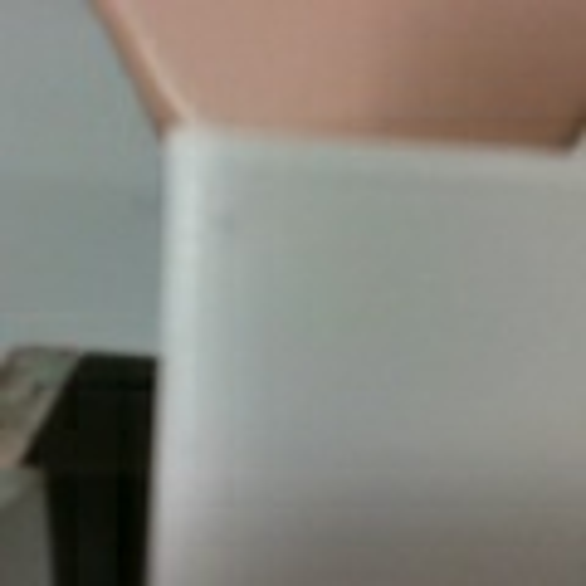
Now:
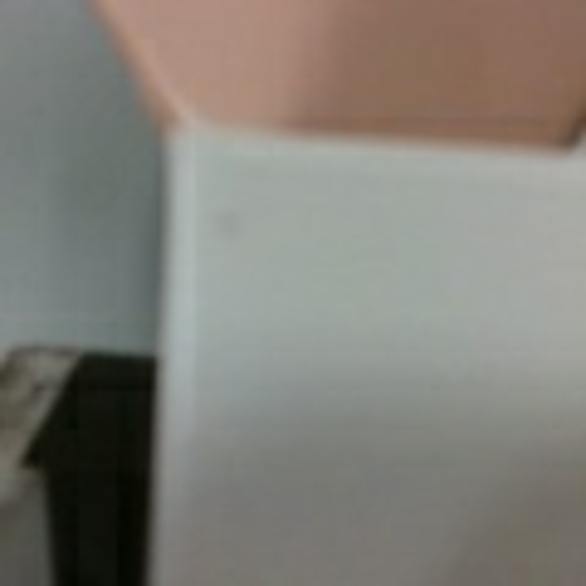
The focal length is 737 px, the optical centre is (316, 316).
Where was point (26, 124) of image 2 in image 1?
out of view
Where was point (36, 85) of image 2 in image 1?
out of view
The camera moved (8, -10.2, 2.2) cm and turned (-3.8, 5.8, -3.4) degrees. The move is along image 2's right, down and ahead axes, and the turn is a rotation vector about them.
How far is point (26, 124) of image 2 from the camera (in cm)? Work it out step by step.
Same point in image 1: out of view, so can't triangulate
Depth by eye ≈ 22.3 cm
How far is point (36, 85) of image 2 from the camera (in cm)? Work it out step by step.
Same point in image 1: out of view, so can't triangulate
Depth by eye ≈ 22.0 cm
